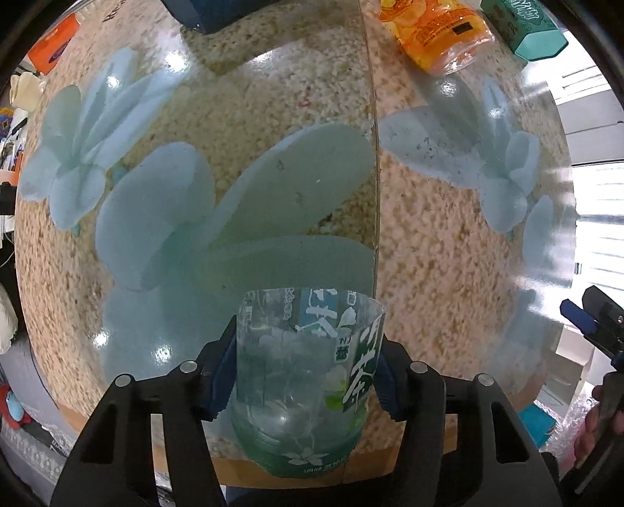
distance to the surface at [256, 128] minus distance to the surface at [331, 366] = 1.5 inches.
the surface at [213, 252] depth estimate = 4.6 inches.
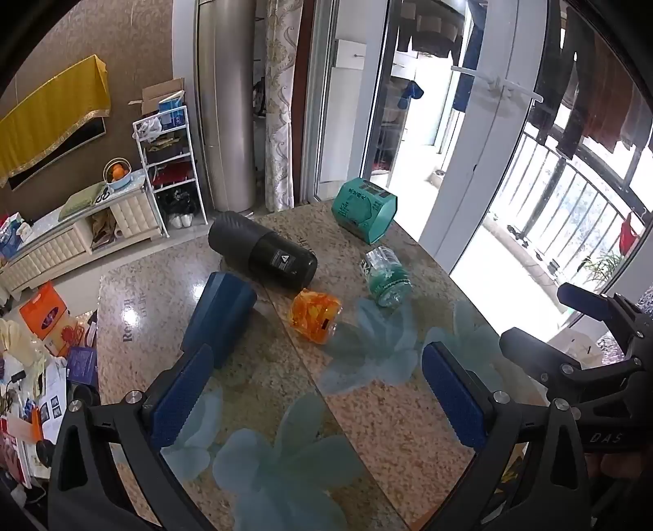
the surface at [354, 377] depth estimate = 12.2 inches.
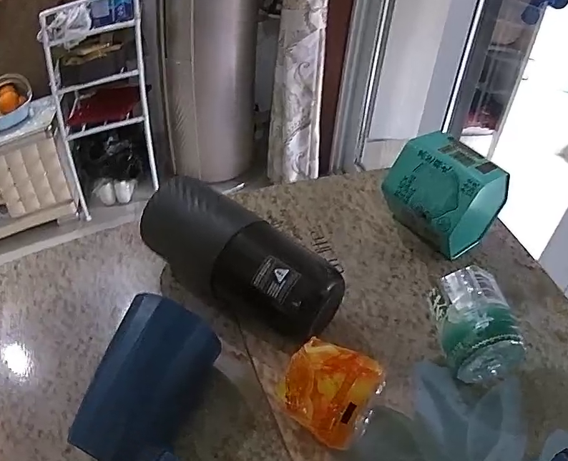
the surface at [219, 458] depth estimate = 10.7 inches.
